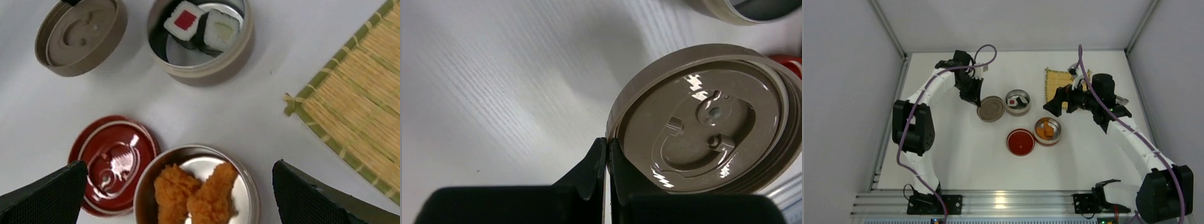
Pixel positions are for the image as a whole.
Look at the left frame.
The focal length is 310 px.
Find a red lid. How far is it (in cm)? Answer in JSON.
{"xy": [113, 163], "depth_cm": 36.2}
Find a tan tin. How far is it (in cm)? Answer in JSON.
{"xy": [240, 51], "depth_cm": 30.8}
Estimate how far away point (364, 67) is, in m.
0.30
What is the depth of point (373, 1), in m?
0.32
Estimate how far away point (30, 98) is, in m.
0.44
